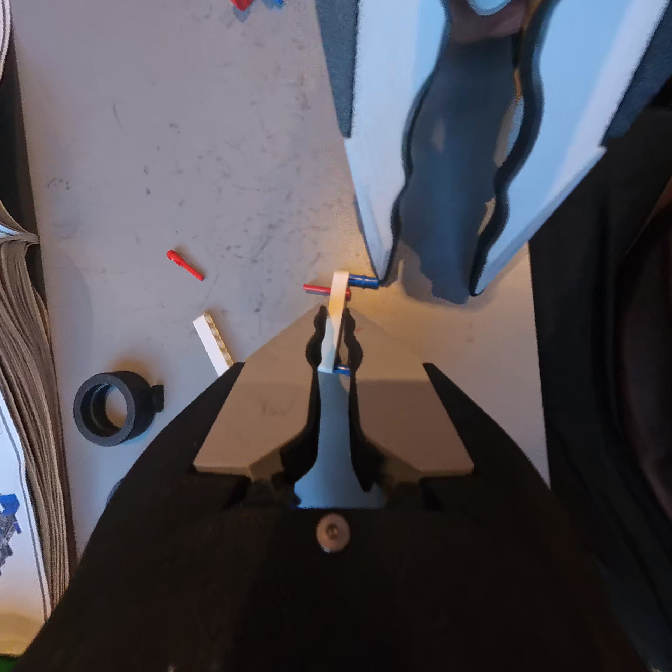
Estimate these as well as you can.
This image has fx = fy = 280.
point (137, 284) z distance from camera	176 mm
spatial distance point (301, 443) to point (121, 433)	147 mm
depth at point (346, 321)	124 mm
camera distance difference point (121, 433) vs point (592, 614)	116 mm
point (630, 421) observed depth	193 mm
